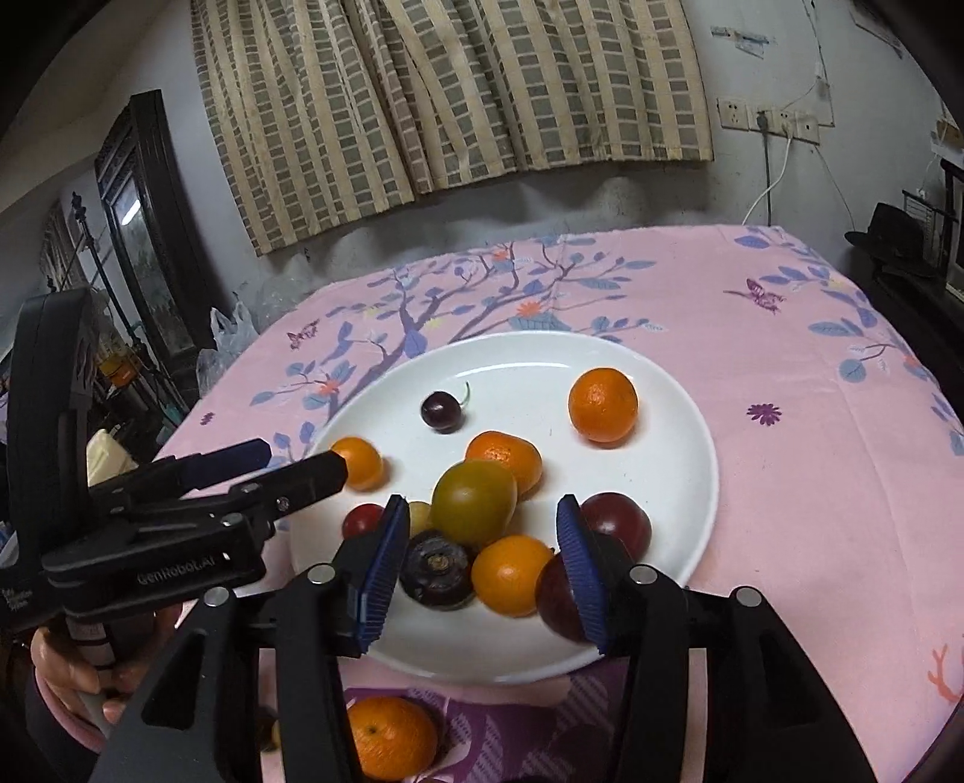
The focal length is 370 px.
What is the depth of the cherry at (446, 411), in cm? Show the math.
True size ≈ 3.0 cm
Opposite edges: (442, 390), (451, 432)
Size in pixels = √((451 − 442)² + (432 − 390)²) = 43 px
Distance = focal length × true size ÷ size in pixels = 370 × 3.0 ÷ 43 = 25.8 cm
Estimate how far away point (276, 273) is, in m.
1.201
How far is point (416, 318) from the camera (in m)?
0.430
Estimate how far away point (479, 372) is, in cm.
30.3
